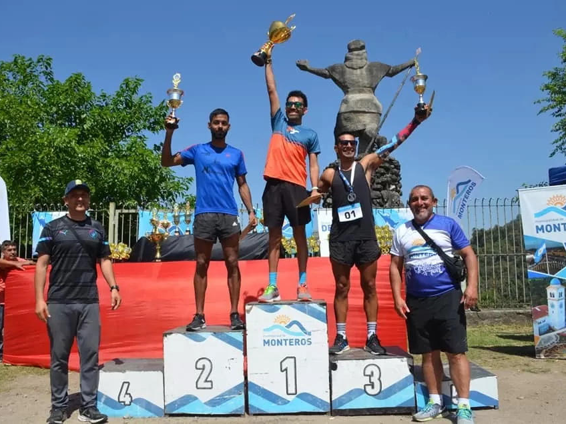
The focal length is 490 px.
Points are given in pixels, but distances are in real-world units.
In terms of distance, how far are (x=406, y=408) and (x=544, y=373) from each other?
2435 mm

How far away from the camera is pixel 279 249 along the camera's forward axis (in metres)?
4.47

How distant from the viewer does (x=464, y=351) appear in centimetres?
363

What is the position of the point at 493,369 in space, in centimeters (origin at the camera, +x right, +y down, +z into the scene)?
(247, 184, 574)

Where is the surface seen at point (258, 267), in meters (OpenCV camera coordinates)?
(-0.32, 0.72, 6.34)

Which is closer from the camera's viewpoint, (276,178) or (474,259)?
(474,259)

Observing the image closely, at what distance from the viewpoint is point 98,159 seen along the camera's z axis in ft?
52.7

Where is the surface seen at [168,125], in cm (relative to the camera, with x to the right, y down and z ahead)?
(-96, -73, 407)

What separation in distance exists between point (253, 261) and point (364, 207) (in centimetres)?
269

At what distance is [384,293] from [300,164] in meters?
2.53

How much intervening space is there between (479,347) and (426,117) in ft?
14.6

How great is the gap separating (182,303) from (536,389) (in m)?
4.00

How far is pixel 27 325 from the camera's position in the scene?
6383mm

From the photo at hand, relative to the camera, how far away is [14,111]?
16.4 meters

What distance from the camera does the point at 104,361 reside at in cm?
602

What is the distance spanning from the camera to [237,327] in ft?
13.9

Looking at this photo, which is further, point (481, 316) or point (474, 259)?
point (481, 316)

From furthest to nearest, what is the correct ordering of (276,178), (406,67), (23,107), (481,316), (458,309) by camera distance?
1. (23,107)
2. (406,67)
3. (481,316)
4. (276,178)
5. (458,309)

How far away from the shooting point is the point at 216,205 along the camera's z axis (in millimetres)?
4215

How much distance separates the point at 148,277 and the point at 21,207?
5009mm

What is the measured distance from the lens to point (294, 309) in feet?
13.4

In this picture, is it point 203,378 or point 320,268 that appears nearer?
point 203,378

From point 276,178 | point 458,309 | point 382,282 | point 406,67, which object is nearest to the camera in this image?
point 458,309
